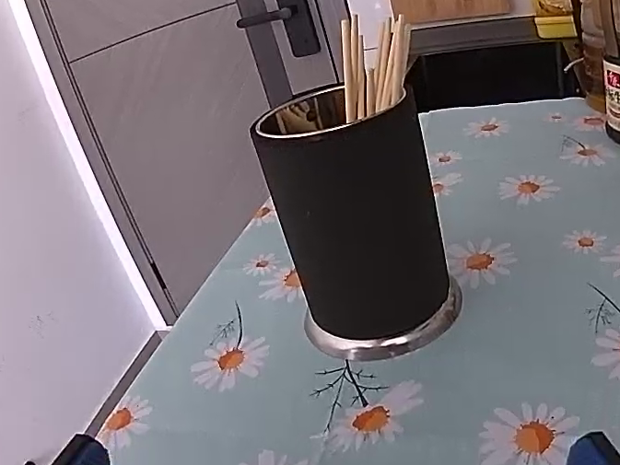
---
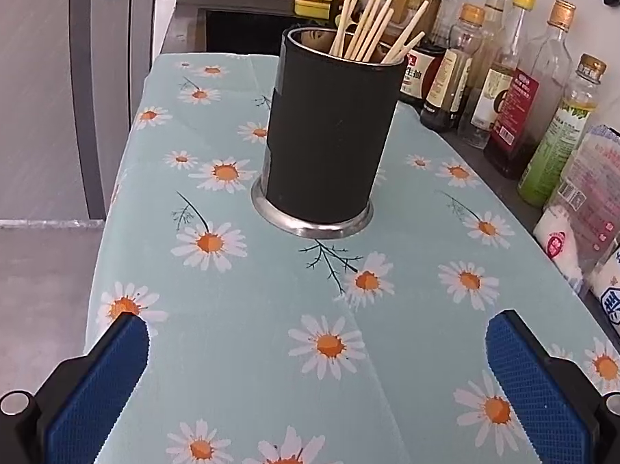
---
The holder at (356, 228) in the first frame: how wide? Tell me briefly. Roughly 100 millimeters.
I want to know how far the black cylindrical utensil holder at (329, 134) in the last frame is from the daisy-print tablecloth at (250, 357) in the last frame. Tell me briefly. It's about 176 millimeters.
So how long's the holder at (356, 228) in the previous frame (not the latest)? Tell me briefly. 195 millimeters end to end.
